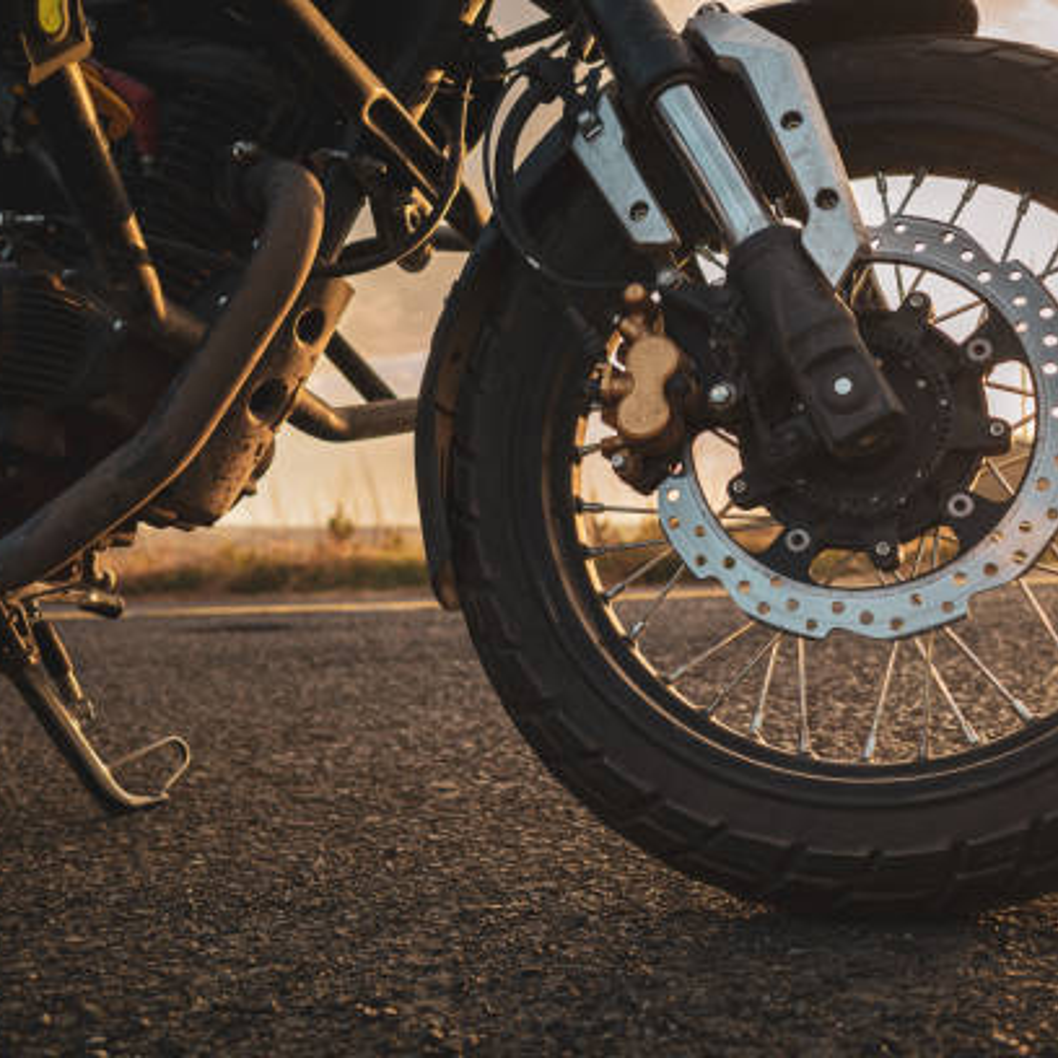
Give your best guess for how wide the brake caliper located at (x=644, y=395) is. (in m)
0.066 metres

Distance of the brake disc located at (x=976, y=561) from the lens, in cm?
89.2 centimetres

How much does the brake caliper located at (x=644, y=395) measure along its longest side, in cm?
13.8 centimetres

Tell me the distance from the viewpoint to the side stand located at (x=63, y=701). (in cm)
127.4 centimetres

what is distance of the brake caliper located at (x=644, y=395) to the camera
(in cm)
90.1 centimetres

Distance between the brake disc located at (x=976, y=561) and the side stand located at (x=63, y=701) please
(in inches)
35.5 inches

